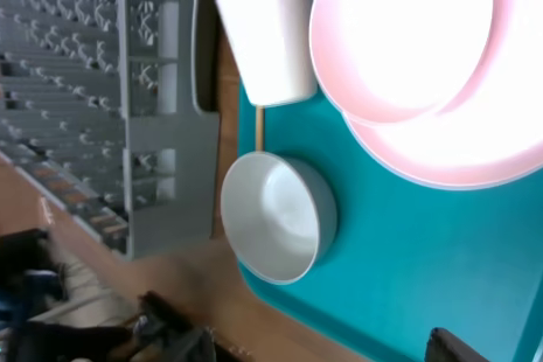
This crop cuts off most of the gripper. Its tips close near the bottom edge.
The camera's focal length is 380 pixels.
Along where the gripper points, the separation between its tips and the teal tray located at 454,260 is 7.0 in.
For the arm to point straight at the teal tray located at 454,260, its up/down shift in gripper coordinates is 3.4 in down.
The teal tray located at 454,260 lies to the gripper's right.
